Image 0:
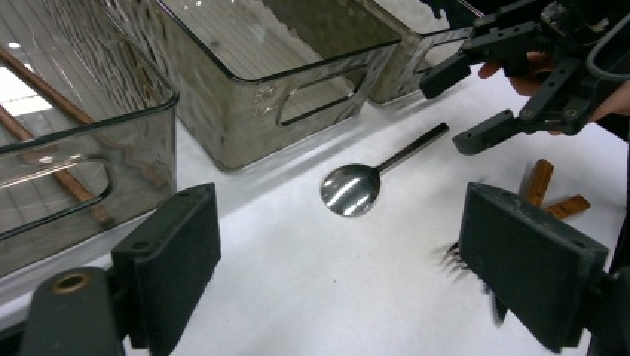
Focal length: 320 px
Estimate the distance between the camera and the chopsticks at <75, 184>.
About 6.8 inches.

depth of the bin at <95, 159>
About 5.1 inches.

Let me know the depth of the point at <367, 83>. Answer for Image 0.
About 10.2 inches.

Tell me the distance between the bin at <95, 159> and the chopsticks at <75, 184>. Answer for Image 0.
About 2.5 inches.

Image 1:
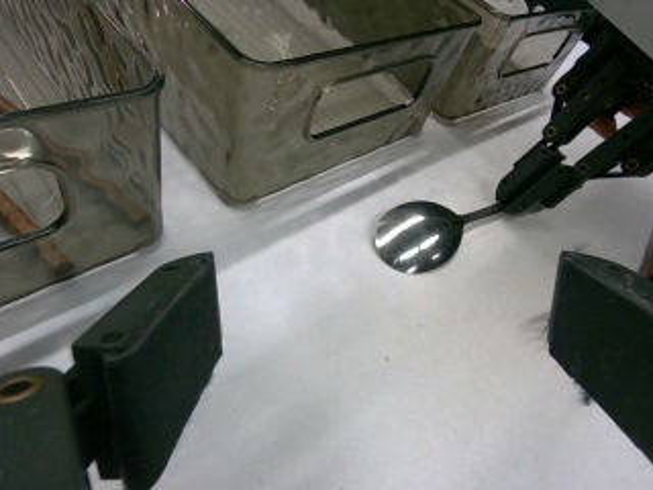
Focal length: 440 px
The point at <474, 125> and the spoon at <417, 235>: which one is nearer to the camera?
The spoon at <417, 235>.

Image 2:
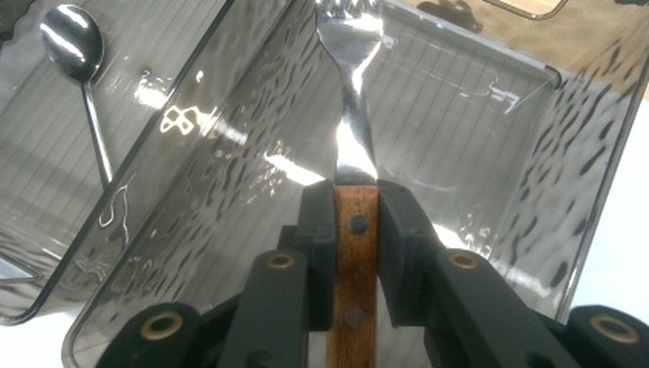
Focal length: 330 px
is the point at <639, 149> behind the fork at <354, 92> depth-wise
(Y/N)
Y.

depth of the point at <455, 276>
About 2.5 inches.

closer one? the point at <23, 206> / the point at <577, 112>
The point at <577, 112>.

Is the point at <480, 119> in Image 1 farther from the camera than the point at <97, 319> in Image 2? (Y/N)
Y.

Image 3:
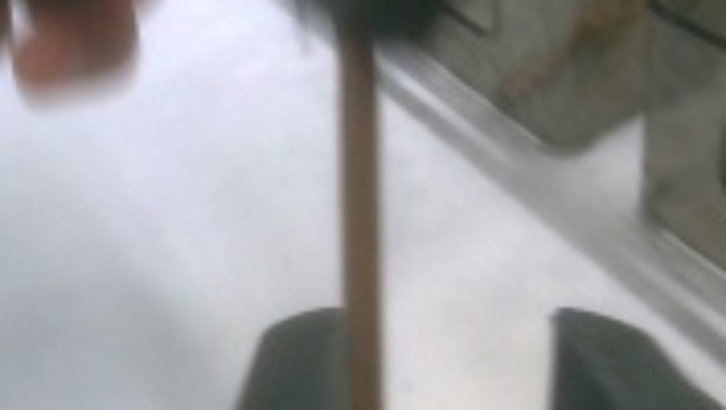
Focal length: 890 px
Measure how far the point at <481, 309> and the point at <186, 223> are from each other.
About 4.5 inches.

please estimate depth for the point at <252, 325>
About 11.2 inches.

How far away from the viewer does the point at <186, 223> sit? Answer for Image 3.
About 12.8 inches.

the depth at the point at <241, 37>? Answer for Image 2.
About 6.1 inches.

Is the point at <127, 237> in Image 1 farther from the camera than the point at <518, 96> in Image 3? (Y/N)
N.

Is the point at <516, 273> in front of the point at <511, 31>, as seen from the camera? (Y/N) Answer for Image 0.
Y.

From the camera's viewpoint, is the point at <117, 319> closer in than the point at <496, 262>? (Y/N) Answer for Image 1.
Y.

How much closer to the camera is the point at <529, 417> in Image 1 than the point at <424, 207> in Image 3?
5.0 inches.

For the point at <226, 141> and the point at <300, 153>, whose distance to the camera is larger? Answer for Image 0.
The point at <300, 153>.

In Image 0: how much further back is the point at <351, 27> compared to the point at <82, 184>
About 4.1 inches.

